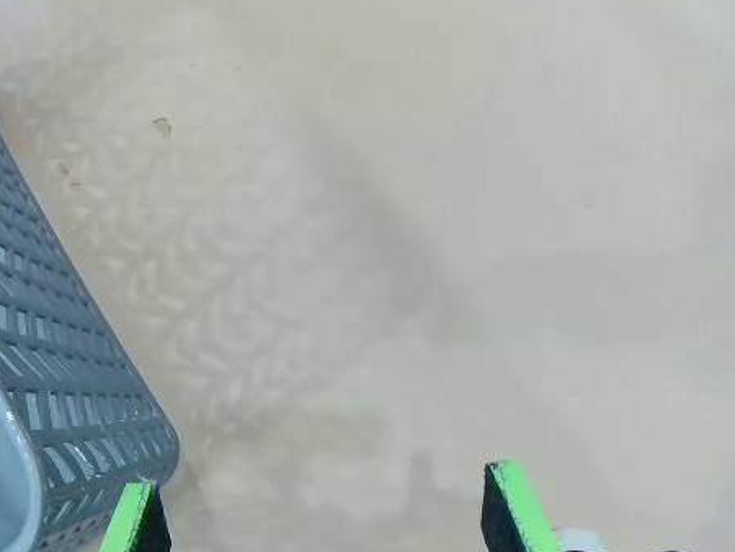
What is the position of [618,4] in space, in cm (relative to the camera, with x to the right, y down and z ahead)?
(13.8, -14.7, 27.8)

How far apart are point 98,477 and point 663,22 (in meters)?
0.34

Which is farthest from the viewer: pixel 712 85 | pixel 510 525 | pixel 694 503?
pixel 712 85

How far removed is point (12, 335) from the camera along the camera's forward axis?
157mm

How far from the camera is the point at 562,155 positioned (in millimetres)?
263

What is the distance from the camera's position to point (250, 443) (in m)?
0.24

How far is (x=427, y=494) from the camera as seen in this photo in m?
0.24

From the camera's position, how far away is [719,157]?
259 mm

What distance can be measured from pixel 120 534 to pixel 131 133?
8.80 inches

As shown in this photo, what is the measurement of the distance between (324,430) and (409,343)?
2.03 inches

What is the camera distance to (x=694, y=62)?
27.0cm

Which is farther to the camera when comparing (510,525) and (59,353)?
(59,353)

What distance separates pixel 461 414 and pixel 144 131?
0.20 m

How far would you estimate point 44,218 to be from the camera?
26.7 centimetres

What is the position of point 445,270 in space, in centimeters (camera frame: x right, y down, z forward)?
(3.4, -0.3, 25.5)

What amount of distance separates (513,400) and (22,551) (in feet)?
0.64

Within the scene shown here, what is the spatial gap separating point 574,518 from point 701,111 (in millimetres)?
209

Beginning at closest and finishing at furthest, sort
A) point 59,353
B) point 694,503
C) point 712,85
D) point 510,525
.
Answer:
point 510,525 → point 59,353 → point 694,503 → point 712,85

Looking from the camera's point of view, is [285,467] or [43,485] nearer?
[43,485]

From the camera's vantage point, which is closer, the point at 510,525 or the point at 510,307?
the point at 510,525

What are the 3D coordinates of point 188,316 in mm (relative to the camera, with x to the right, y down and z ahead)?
(-80, 18, 256)

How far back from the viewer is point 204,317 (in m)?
0.26

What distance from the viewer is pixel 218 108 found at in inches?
10.86
